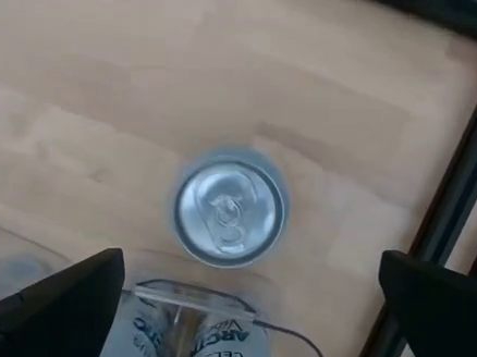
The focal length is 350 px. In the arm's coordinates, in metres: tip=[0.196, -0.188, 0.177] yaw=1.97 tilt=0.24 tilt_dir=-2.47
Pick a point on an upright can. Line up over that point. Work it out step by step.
Upright can: pixel (231, 210)
Going straight down, the gripper lands at: (251, 220)
Gap right in the picture: about -0.010 m
Gap up in the picture: about 0.004 m
Picture right, in the arm's axes = (cos(yaw), sin(yaw)) = (cos(1.97), sin(1.97)) = (-0.389, 0.921)
Picture up, in the arm's axes = (-sin(yaw), cos(yaw)) = (-0.921, -0.389)
Move = gap right * picture right + gap up * picture up = -0.010 * (-0.389, 0.921) + 0.004 * (-0.921, -0.389) = (0.000, -0.011) m
Goal = tip + move = (0.196, -0.188) + (0.000, -0.011) = (0.196, -0.199) m
Distance to move = sqrt(0.000^2 + (-0.011)^2) = 0.011 m
Lined up before moving (within 0.02 m)? 0.011 < 0.02, so yes
